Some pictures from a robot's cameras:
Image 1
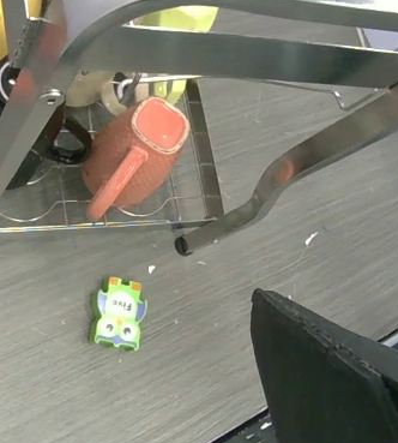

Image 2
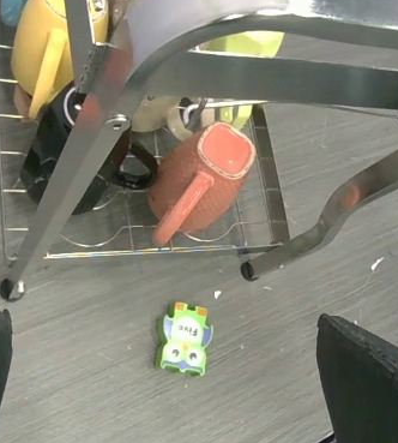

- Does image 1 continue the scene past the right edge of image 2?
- Yes.
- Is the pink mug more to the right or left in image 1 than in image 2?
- Left.
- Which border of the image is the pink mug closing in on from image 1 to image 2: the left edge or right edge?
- Right edge.
